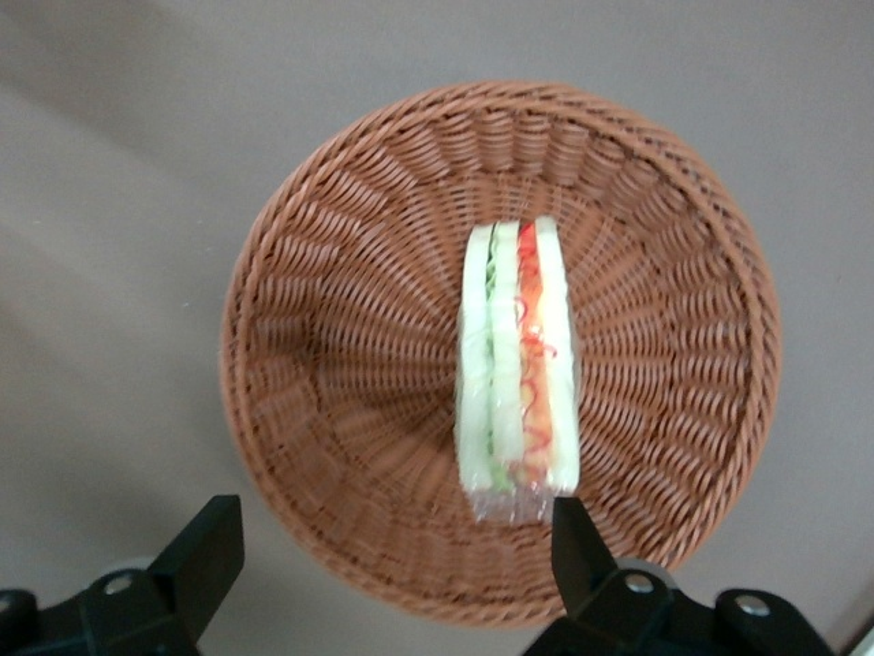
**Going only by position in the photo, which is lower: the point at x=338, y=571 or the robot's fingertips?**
the point at x=338, y=571

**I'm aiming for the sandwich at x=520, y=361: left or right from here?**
right

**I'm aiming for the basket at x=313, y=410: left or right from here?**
left

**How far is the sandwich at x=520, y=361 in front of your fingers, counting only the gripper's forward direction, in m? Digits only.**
0.075

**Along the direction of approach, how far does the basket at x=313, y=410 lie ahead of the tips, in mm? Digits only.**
161

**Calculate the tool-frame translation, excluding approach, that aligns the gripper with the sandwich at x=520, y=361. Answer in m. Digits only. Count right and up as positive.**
[0.048, 0.029]

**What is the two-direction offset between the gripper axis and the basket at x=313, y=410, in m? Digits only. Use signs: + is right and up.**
[-0.065, -0.021]

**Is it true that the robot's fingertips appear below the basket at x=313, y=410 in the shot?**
yes

